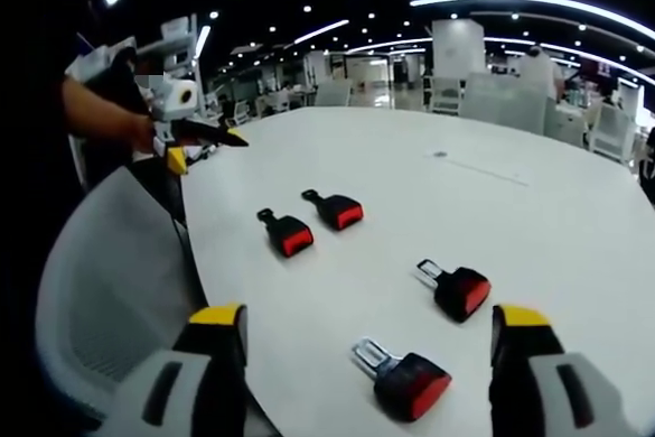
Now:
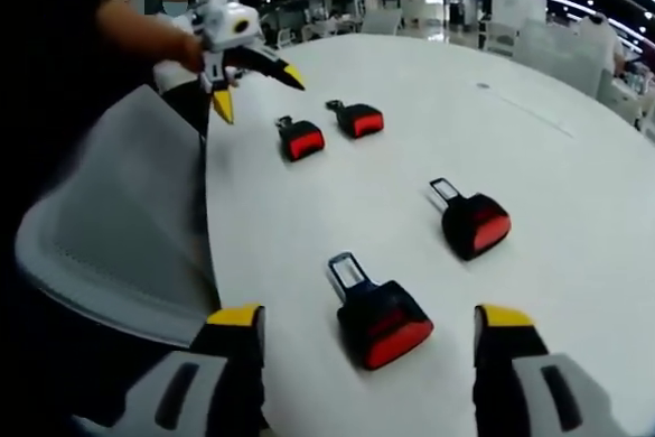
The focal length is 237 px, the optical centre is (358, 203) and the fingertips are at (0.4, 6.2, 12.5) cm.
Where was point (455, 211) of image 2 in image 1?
[444, 286]
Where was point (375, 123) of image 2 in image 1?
[356, 214]
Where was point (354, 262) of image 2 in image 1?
[373, 345]
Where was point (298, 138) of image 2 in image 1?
[289, 236]
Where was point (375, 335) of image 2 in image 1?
[412, 393]
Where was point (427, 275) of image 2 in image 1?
[433, 341]
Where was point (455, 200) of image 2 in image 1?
[441, 277]
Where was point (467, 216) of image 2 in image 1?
[455, 288]
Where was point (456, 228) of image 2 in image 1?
[447, 299]
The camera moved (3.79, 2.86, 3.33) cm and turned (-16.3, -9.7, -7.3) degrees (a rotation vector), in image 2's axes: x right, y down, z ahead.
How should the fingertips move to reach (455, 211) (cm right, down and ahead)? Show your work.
In image 1: (444, 286)
Lens distortion: too large to triangulate
Estimated depth ~ 18.4 cm
Right of the camera ~ 7.9 cm
Down from the camera ~ 0.7 cm
From the fingertips = (right, down, depth) - fingertips = (7.9, 0.7, 18.4) - (0.4, 6.2, 12.5) = (7.5, -5.5, 5.9) cm
If I closed now, would that point be between the fingertips? no
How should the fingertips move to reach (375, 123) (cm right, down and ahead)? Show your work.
In image 1: (356, 214)
Lens distortion: small
Corrected for the turn = (356, 214) rotated by (16.3, 9.7, 7.3) degrees = (400, 147)
Shift in x = 400 - 375 = 25 px
Pixels from centre = 400 - 358 = 42 px
Depth = (focal length * move right - pixels from centre * move ahead) / shift = (237 * 3.79 - 42 * 3.33) / 25 = (898.23 - 139.86) / 25 = 758.37 / 25 = 30.3 cm
Right of the camera ~ 2.2 cm
Down from the camera ~ -10.6 cm
From the fingertips = (right, down, depth) - fingertips = (2.2, -10.6, 30.3) - (0.4, 6.2, 12.5) = (1.8, -16.8, 17.8) cm
If I closed now, would that point be between the fingertips? no
